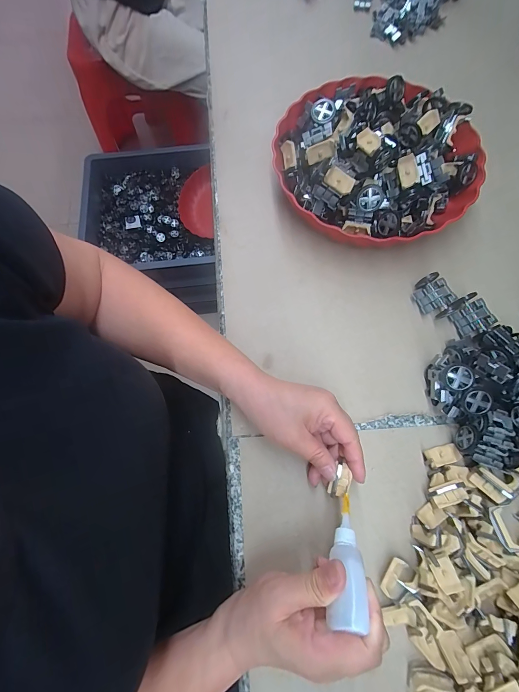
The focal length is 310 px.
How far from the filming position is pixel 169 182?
3.360 feet

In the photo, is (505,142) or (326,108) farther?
(505,142)

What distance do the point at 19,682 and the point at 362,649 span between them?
0.187m

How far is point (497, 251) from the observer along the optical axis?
1.277 ft

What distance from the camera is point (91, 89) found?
1.019 meters

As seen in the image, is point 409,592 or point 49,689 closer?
point 49,689

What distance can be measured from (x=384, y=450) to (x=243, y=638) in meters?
0.199

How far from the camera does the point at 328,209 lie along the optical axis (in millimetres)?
355

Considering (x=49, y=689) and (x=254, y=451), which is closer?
(x=49, y=689)

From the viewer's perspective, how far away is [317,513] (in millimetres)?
298

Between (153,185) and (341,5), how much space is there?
0.685m

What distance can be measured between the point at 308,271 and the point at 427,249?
0.149 m

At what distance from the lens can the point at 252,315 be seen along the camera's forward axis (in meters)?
0.362

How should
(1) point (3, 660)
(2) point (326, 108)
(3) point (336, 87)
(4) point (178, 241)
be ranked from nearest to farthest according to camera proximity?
(1) point (3, 660)
(2) point (326, 108)
(3) point (336, 87)
(4) point (178, 241)

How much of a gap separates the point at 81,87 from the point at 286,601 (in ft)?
4.629

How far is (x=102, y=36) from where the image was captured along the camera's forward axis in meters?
0.837

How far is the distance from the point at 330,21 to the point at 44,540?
80.5cm

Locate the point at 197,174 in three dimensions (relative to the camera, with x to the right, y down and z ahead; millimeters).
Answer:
(-203, -558, 1006)

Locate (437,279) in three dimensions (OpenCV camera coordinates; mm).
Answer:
(211, -79, 366)

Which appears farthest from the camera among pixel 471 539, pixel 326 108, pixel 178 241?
pixel 178 241

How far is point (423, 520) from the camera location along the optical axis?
29.2cm

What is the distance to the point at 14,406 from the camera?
143 millimetres

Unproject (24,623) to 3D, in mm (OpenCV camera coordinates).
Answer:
(-104, 123, 137)
